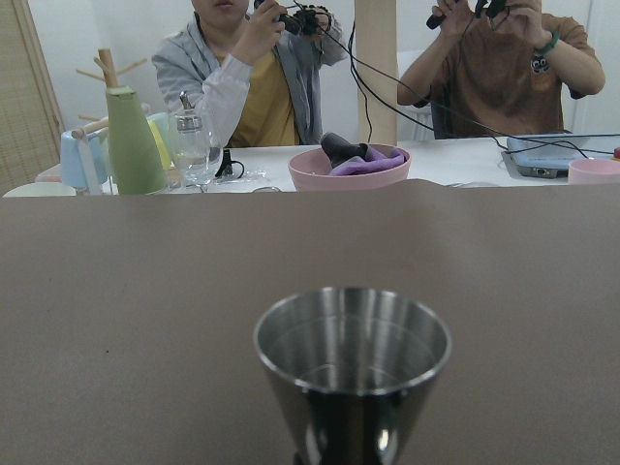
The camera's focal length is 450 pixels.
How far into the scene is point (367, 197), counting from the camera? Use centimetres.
53.0 centimetres.
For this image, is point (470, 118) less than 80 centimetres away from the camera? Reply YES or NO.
NO.
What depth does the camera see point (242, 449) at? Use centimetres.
22.1 centimetres from the camera.
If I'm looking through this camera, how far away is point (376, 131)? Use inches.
Close to 43.5 inches.
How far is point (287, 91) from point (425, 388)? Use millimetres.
approx 1287 millimetres
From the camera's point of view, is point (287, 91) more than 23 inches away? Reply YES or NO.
YES.
